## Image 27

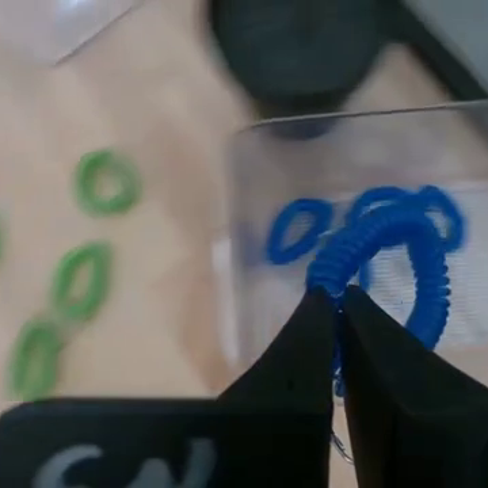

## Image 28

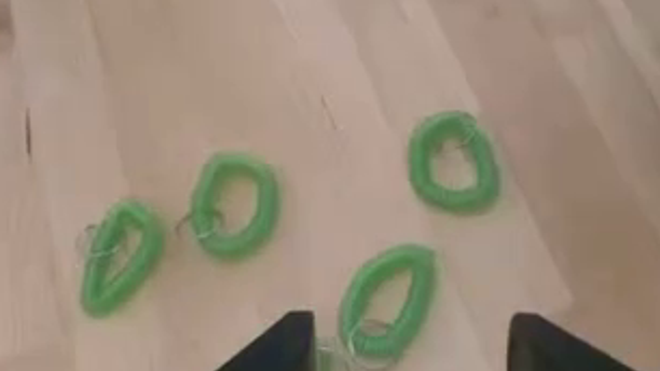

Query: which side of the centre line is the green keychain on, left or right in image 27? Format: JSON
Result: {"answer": "left"}
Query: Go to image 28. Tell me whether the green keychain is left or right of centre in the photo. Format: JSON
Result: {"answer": "right"}
